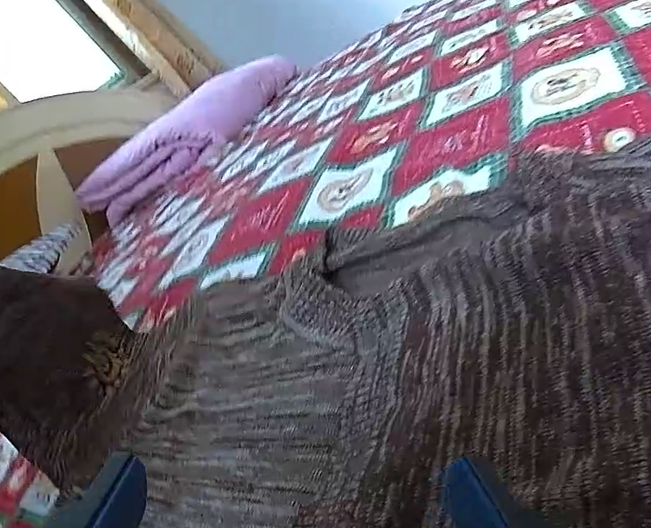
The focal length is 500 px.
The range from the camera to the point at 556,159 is 20 centimeters.
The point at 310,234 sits 37 centimeters from the camera.
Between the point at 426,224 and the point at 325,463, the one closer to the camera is the point at 325,463.
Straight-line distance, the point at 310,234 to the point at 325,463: 23 centimeters.
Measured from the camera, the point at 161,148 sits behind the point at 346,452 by 89 centimeters.
